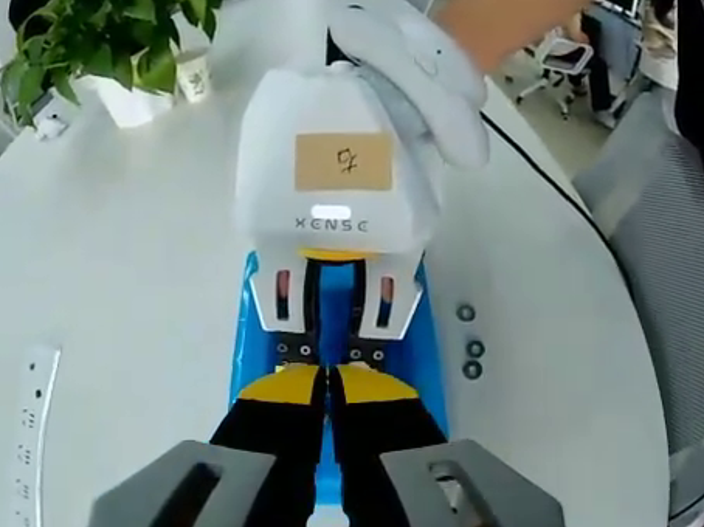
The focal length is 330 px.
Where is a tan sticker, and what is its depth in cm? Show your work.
Pixel: (331, 161)
Opposite edges: (296, 162), (391, 162)
Size in the image = 391 − 296 = 95 px
Real size ≈ 2.4 cm
Distance from the camera = focal length × real size / size in the image = 330 × 2.4 / 95 = 8.3 cm
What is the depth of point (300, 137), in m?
0.084
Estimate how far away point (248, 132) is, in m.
0.092
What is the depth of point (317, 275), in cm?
16.5
